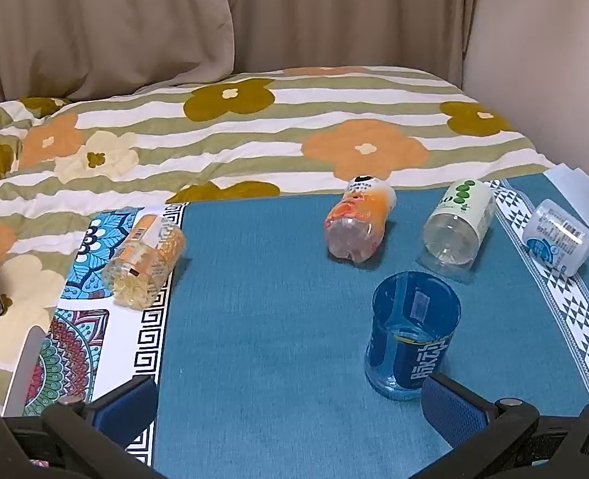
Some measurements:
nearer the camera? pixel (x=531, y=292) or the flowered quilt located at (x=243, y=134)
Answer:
Pixel (x=531, y=292)
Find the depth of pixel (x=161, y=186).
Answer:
Roughly 88.3 cm
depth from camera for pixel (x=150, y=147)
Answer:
Roughly 101.0 cm
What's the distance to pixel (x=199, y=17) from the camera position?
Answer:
Roughly 117.8 cm
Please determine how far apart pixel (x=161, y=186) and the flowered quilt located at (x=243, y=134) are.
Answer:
Roughly 25.2 cm
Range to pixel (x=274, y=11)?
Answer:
Roughly 131.4 cm
